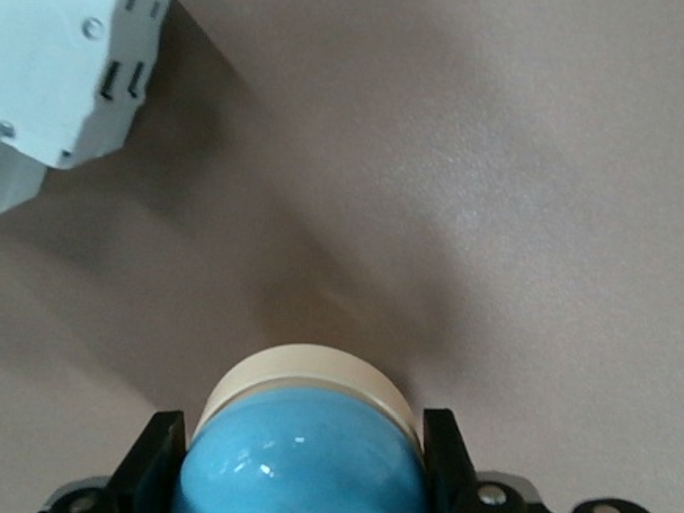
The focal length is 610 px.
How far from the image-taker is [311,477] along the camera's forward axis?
0.416 ft

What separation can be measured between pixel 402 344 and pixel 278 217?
0.05 metres

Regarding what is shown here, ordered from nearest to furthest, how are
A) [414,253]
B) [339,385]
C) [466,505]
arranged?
[466,505]
[339,385]
[414,253]

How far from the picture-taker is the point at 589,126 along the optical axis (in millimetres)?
156

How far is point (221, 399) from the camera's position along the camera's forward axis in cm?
14.7

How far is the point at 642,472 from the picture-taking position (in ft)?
0.61

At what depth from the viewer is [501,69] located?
0.15 m

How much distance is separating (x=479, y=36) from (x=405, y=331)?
0.267 ft

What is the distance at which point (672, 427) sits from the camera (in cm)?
18.3

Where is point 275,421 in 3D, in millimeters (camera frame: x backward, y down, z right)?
(-132, 35, -14)

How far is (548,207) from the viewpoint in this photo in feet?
0.53

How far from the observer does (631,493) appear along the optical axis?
0.621ft

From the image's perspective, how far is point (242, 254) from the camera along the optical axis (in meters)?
0.17

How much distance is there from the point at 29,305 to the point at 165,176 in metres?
0.05

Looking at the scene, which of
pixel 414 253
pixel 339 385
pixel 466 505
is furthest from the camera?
pixel 414 253

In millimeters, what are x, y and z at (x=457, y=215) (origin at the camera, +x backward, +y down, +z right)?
(-162, -11, 31)

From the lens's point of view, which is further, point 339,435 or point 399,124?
point 399,124

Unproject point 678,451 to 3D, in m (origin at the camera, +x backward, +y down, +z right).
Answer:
(-0.185, 0.058, 0.101)

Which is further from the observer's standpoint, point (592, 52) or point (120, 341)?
point (120, 341)

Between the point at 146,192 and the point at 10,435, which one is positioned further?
the point at 10,435

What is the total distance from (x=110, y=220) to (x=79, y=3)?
6.2 centimetres

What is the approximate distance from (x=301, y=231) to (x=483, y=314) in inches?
2.20
